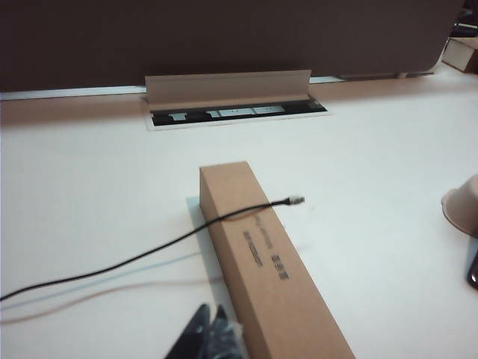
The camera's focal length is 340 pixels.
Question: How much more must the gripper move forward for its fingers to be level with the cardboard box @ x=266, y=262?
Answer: approx. 18.7 centimetres

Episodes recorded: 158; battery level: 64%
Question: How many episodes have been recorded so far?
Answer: 158 episodes have been recorded so far.

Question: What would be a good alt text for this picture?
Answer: A long brown cardboard box lies on a white table with a thin black cable stretched across it.

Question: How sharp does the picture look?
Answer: Rather soft and slightly blurry

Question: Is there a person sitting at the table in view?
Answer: No, nobody is visible.

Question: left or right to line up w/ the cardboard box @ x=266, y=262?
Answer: right

